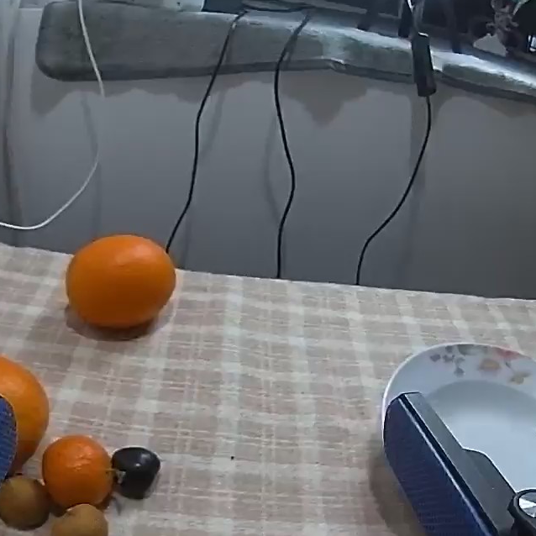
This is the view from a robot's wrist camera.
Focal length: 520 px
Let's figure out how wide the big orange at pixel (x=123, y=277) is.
The big orange at pixel (x=123, y=277) is approximately 7.4 centimeters in width.
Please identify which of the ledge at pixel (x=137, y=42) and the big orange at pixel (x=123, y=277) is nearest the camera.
Between the ledge at pixel (x=137, y=42) and the big orange at pixel (x=123, y=277), the one more in the foreground is the big orange.
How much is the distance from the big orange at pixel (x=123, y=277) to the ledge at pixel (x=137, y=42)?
A straight line from the big orange at pixel (x=123, y=277) to the ledge at pixel (x=137, y=42) would be 29.0 centimeters long.
